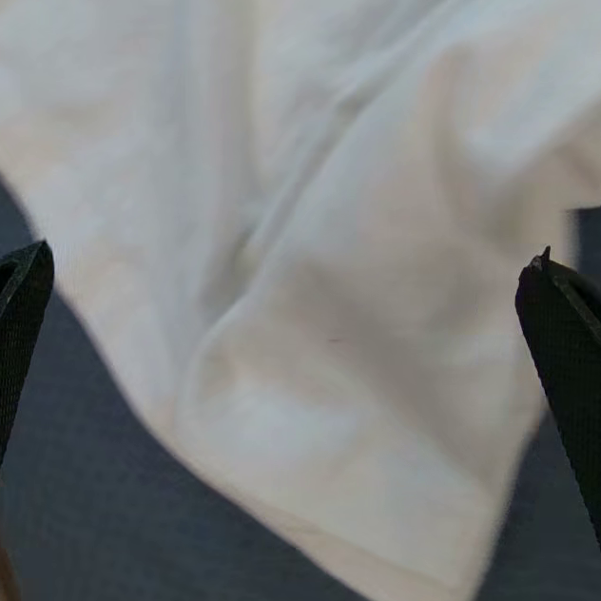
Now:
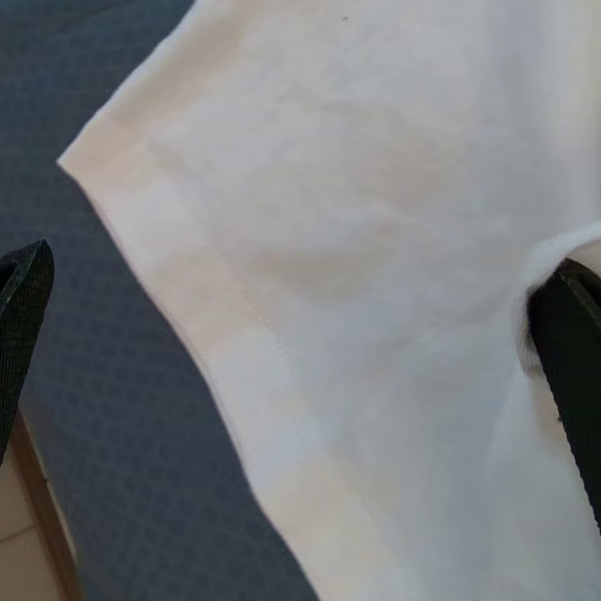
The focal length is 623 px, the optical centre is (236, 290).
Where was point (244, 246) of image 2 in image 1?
[49, 102]
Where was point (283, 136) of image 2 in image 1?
[71, 19]
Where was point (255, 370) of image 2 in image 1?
[58, 190]
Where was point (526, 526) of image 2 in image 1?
[216, 242]
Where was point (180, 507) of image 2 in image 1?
hidden
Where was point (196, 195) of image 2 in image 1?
[16, 71]
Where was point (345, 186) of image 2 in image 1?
[110, 47]
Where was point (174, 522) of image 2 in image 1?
hidden
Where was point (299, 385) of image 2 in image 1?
[86, 193]
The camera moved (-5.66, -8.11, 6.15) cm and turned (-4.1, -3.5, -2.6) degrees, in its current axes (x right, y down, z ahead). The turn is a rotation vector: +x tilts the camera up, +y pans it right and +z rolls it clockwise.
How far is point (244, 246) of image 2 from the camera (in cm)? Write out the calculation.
Same point in image 1: (49, 102)
Lens distortion: small
Without the rotation = (49, 102) rotated by (4.1, 3.5, 2.6) degrees = (95, 48)
Parallax in y = 48 - 246 = -198 px
Pixels from centre = 48 - 290 = -242 px
Depth = (focal length · move down - pixels from centre · move ahead) / parallax = (623 · (-8.11) - (-242) · 6.15) / (-198) = (-5052.53 - (-1488.3)) / (-198) = -3564.23 / (-198) = 18.0 cm
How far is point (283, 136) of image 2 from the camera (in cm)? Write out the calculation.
Same point in image 1: (71, 19)
Lens distortion: small
Without the rotation = (71, 19) rotated by (4.1, 3.5, 2.6) degrees = (120, -38)
Parallax in y = -38 - 136 = -174 px
Pixels from centre = -38 - 290 = -328 px
Depth = (focal length · move down - pixels from centre · move ahead) / parallax = (623 · (-8.11) - (-328) · 6.15) / (-174) = (-5052.53 - (-2017.2)) / (-174) = -3035.33 / (-174) = 17.4 cm
